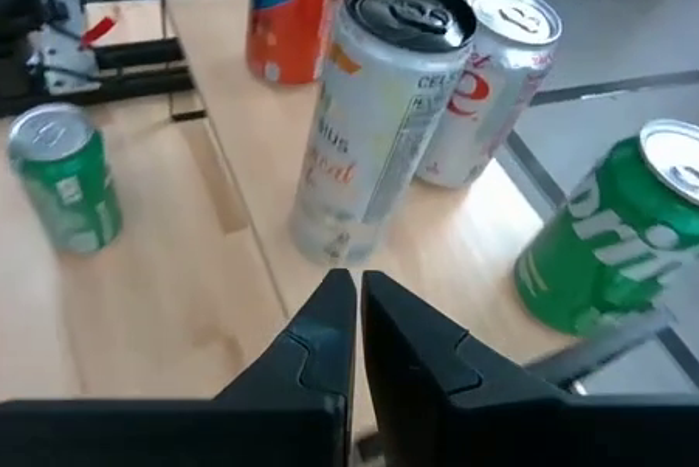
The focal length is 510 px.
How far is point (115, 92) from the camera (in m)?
0.545
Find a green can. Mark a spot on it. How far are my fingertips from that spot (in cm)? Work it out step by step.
Where the fingertips would meet: at (368, 295), depth ≈ 10.9 cm
Green can: at (657, 208), depth ≈ 21.6 cm
Ahead = object depth − fingertip depth = 21.6 − 10.9 = 10.7 cm
Right of the fingertips ≈ 13.6 cm
Down from the fingertips ≈ -1.9 cm
Straight-line distance = √(ahead² + right² + down²) = √(10.7² + 13.6² + (-1.9)²) = 17.4 cm
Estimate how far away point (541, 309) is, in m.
0.289
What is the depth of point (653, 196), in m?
0.216
